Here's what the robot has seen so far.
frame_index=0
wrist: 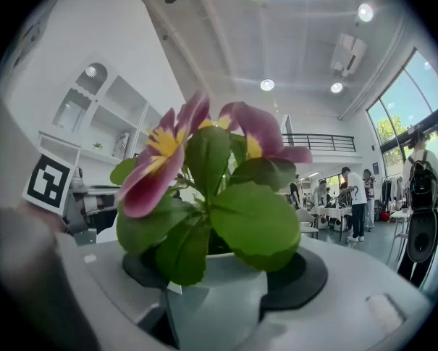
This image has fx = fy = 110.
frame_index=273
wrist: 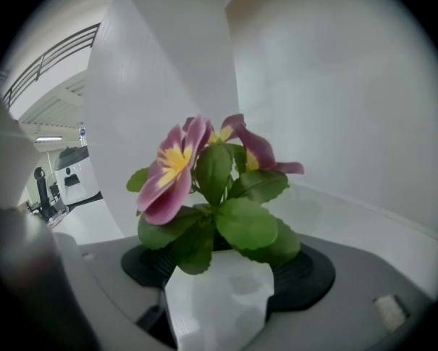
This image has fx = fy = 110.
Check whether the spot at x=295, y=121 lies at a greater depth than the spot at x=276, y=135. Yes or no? No
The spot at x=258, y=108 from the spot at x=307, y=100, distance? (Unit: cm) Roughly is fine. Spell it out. Twelve centimetres
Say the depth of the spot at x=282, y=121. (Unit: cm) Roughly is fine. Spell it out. Nineteen centimetres
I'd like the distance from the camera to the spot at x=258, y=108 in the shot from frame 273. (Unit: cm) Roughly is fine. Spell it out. Twenty-three centimetres
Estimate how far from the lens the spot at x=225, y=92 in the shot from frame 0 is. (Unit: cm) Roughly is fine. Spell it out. Four hundred thirty-two centimetres
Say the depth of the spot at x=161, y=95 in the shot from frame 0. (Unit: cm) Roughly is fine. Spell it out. One hundred twenty-seven centimetres
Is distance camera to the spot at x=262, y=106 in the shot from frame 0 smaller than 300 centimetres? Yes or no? No
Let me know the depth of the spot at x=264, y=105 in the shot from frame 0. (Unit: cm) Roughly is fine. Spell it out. Four hundred thirty-two centimetres
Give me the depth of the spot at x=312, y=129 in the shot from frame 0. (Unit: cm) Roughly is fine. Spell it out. Three hundred seventy-four centimetres
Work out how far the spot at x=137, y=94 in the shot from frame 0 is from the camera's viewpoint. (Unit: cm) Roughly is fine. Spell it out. Seventy-four centimetres
